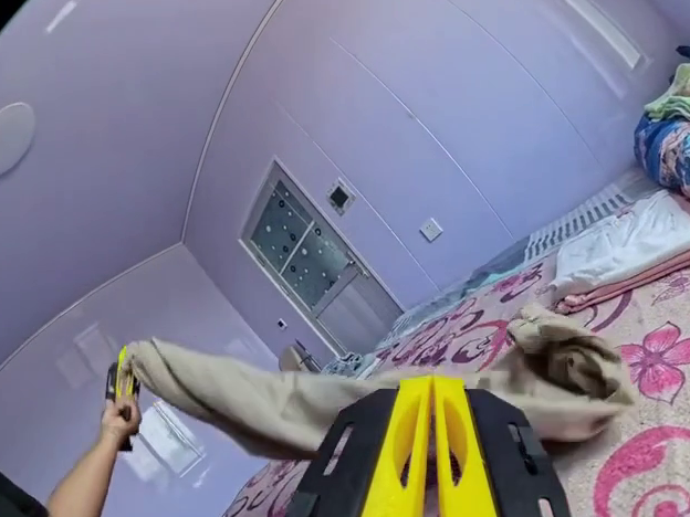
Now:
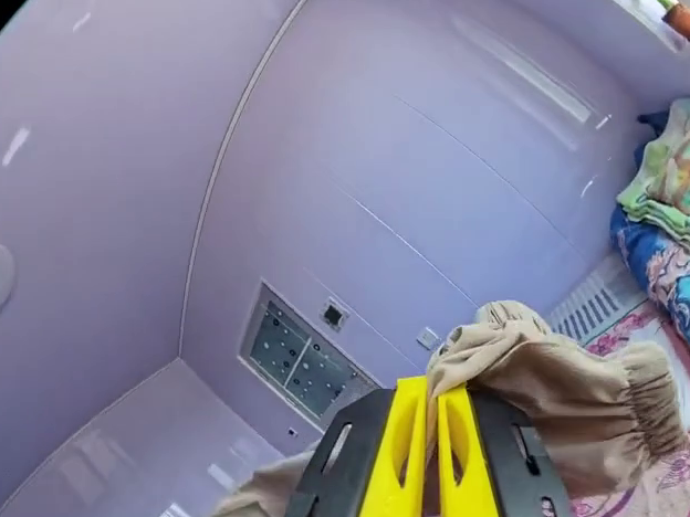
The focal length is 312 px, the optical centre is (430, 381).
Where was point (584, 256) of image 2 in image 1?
[604, 168]
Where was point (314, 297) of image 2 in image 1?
[324, 178]
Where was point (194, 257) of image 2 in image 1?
[211, 138]
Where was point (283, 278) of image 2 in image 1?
[296, 158]
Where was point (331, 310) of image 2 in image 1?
[338, 192]
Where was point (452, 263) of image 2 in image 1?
[468, 154]
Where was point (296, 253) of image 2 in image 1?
[313, 133]
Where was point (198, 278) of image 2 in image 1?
[212, 159]
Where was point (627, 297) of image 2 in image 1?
[640, 194]
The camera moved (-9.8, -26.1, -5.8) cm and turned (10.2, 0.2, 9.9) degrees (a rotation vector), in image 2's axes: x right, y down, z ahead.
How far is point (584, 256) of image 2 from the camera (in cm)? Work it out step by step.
In image 1: (604, 168)
Lens distortion: too large to triangulate
Estimated depth ~ 121.7 cm
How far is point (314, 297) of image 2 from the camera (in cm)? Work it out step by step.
In image 1: (324, 178)
Lens distortion: too large to triangulate
Estimated depth ~ 175.7 cm
